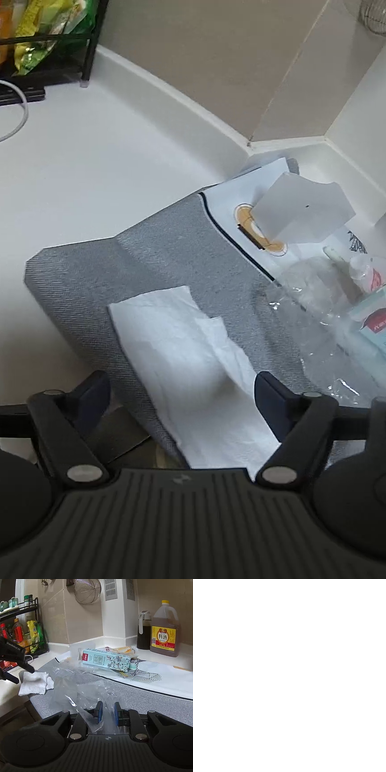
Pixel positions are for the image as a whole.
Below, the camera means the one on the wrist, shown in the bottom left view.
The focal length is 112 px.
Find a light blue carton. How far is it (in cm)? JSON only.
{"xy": [106, 660], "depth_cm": 30.0}
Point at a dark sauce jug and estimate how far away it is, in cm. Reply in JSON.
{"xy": [144, 631], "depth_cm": 48.3}
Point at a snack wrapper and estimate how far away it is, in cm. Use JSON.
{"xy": [124, 649], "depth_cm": 38.4}
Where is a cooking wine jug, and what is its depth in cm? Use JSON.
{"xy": [163, 631], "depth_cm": 40.7}
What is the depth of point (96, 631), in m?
0.56
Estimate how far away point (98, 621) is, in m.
0.55
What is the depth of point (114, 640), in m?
0.57
